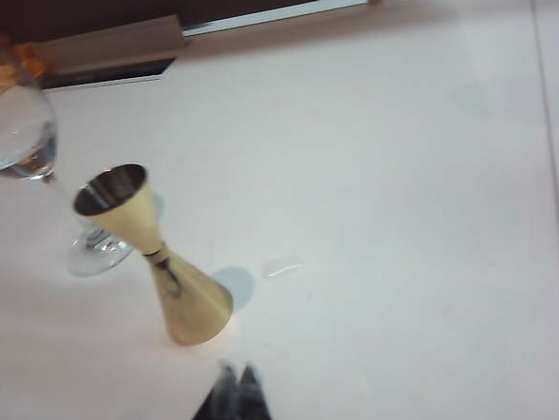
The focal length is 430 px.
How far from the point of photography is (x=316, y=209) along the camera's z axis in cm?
36.1

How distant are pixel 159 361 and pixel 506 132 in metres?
0.324

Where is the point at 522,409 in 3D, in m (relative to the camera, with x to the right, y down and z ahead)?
(0.122, 0.100, 0.217)

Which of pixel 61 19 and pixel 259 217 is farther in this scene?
pixel 61 19

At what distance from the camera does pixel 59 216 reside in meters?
0.470

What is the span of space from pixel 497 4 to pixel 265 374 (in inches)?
20.12

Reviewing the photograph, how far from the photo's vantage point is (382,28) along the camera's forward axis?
56.5 cm

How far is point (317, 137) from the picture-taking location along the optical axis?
1.429 ft

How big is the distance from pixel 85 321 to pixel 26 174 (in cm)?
12.3

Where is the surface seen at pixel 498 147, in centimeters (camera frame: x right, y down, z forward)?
(17.7, -5.0, 35.0)

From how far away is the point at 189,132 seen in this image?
52.1 centimetres

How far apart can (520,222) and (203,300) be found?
22.1 centimetres

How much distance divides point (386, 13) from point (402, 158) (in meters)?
0.319

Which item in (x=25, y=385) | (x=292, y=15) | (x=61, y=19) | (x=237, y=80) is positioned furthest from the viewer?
(x=61, y=19)

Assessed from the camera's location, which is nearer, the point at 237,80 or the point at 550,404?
the point at 550,404

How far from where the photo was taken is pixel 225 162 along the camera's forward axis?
450mm

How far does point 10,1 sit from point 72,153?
0.442 metres

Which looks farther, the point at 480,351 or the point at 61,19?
the point at 61,19

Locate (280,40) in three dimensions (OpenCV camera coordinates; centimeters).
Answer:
(0.1, -25.1, 64.0)

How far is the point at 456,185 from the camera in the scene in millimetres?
334

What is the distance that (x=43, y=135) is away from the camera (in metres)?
0.321

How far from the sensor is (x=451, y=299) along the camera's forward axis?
26.9 cm

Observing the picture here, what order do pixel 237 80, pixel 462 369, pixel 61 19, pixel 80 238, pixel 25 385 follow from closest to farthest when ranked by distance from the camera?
pixel 462 369 → pixel 25 385 → pixel 80 238 → pixel 237 80 → pixel 61 19
